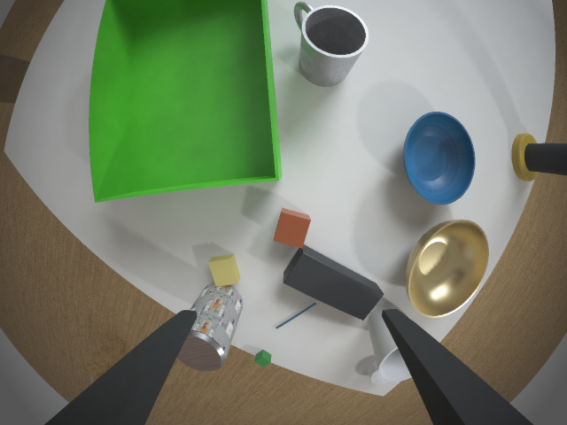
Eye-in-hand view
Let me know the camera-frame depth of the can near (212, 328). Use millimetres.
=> 230 millimeters
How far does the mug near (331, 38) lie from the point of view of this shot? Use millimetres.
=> 240 millimeters
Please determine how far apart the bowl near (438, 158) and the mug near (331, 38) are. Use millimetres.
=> 219 millimeters
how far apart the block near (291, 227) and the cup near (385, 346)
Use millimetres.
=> 194 millimeters
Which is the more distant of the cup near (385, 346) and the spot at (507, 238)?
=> the spot at (507, 238)
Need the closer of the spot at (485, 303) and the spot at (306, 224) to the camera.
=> the spot at (306, 224)
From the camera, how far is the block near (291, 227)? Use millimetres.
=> 280 millimeters
